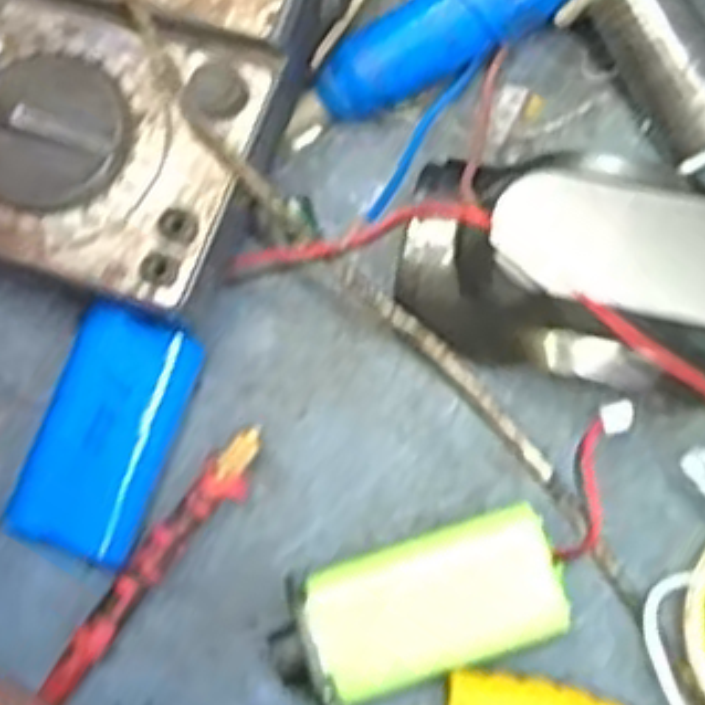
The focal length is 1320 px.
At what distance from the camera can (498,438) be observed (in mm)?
389

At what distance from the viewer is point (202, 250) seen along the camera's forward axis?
360 mm

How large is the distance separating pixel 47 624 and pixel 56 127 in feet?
0.464

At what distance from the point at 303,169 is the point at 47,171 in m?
0.081

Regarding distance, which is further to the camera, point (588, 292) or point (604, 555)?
point (604, 555)

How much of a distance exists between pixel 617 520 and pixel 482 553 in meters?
0.045

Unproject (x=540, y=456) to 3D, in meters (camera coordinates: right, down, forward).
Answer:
(0.054, 0.030, 0.382)

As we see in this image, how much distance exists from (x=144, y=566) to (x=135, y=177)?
0.355 feet

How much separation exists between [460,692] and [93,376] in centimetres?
13.4

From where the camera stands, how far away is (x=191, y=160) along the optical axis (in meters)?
0.364

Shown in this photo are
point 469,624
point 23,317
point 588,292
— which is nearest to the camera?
point 588,292

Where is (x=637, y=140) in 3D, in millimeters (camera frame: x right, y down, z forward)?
(88, -65, 400)

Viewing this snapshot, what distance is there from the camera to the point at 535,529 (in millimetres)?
367

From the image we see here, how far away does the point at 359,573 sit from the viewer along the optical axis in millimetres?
372

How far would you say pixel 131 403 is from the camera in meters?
0.382

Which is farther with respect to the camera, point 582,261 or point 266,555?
point 266,555

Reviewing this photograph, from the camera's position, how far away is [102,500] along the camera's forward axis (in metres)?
0.378

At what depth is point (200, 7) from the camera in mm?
363

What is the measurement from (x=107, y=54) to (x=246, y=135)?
47 millimetres

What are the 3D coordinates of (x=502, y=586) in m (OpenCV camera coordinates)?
(0.041, 0.064, 0.367)

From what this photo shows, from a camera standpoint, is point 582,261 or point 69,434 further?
point 69,434

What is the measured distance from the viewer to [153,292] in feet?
1.167

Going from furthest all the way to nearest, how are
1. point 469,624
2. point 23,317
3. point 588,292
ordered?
point 23,317
point 469,624
point 588,292
